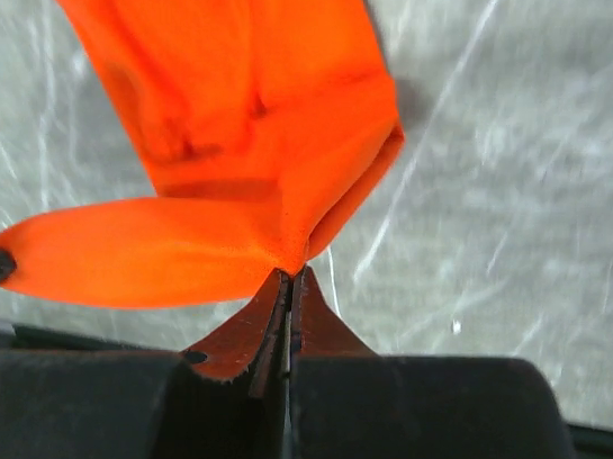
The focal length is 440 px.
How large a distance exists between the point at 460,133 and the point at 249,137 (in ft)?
0.429

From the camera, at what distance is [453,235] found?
11.77 inches

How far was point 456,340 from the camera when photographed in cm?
33.2

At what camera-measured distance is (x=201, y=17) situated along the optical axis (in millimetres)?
266

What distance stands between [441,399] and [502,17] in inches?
10.41

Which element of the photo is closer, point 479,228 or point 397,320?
point 479,228

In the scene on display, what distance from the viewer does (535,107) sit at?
253 mm

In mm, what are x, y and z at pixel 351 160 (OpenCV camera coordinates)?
(24, -38, 240)

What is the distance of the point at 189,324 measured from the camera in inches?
15.98

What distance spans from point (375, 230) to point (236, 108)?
0.412 feet

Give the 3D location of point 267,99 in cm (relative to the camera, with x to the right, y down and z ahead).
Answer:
(-2.4, -8.0, 27.1)

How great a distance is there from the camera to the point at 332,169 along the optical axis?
23.8 cm

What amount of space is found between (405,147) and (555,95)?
8.9 centimetres

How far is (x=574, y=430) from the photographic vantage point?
33.5cm

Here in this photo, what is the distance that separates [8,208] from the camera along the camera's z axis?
413mm

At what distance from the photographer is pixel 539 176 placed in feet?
0.879

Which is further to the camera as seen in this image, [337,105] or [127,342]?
[127,342]

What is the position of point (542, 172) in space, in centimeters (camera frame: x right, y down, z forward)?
(14.4, -3.5, 26.6)

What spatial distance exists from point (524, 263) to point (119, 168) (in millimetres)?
311

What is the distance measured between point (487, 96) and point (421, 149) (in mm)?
49

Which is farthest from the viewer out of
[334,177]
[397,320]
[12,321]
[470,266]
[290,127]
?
[12,321]

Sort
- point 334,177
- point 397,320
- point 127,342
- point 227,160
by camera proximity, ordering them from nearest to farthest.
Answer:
point 334,177 < point 227,160 < point 397,320 < point 127,342

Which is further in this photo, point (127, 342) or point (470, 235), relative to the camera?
point (127, 342)
